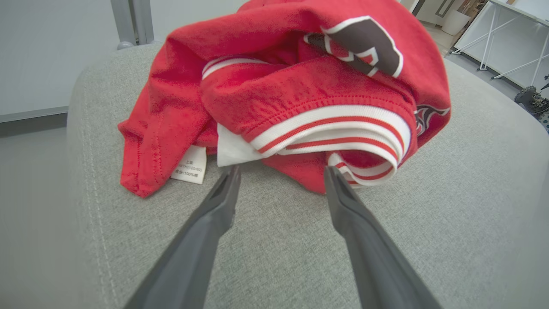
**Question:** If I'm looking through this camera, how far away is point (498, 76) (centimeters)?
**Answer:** Approximately 271.3 cm.

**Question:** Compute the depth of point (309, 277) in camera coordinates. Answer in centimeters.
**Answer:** Approximately 13.9 cm.

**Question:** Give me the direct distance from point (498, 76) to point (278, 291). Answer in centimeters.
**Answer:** Approximately 414.0 cm.

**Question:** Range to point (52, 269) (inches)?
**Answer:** Approximately 14.4 in.

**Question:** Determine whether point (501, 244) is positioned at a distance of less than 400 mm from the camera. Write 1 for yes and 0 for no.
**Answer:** 1

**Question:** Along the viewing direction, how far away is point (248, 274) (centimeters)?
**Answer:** Approximately 13.5 cm.

